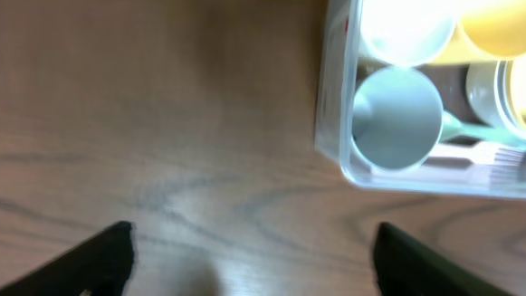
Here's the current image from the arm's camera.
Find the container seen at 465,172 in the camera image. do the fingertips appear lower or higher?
In the camera image, the fingertips appear lower than the container seen at 465,172.
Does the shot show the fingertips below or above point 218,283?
In the shot, the fingertips are above point 218,283.
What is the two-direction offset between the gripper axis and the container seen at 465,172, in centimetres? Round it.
Go 24 cm right and 11 cm down.
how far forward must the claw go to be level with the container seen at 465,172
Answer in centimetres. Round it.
Around 20 cm to go.
